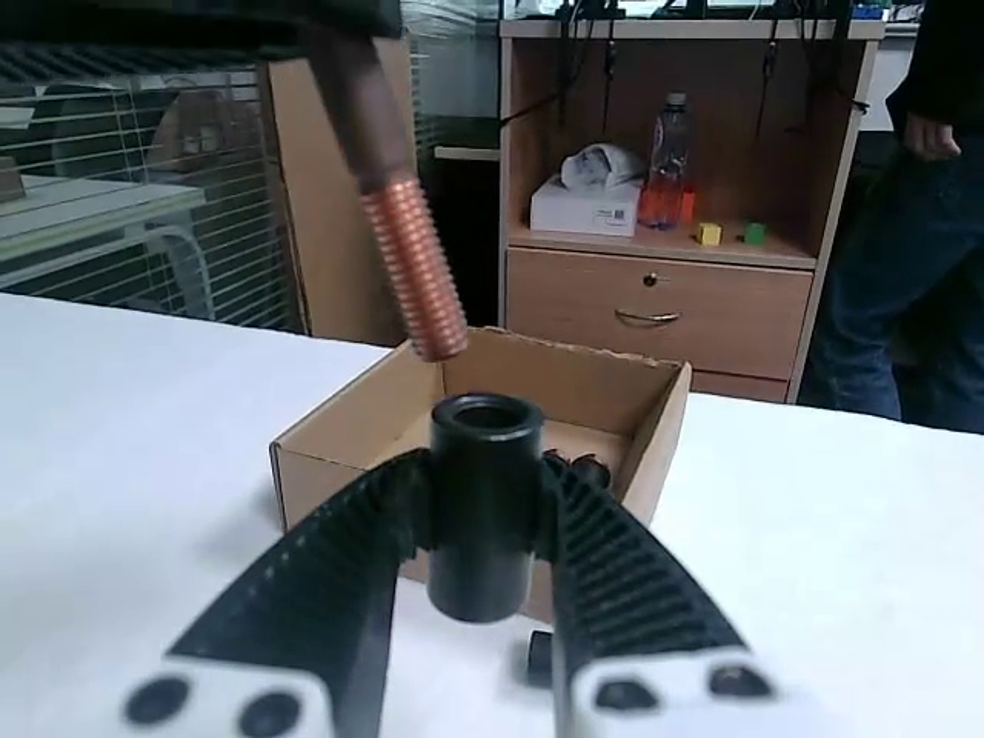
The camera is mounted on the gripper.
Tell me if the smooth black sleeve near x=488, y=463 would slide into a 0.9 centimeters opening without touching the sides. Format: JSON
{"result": false}

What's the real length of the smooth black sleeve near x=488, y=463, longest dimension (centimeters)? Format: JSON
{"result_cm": 4.5}

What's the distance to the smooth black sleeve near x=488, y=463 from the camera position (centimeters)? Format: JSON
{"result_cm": 12.2}

